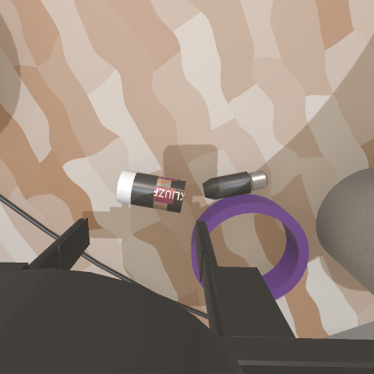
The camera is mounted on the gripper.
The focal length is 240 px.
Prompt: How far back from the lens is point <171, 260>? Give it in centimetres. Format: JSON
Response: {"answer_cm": 21.7}

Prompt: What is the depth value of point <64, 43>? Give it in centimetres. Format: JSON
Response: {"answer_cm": 17.1}

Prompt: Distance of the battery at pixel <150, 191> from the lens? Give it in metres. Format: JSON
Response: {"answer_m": 0.174}

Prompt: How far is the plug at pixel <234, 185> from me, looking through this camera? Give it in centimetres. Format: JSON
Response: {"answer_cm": 18.1}

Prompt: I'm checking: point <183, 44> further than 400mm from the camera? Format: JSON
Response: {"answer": false}

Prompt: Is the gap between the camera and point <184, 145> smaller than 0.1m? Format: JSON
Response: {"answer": false}

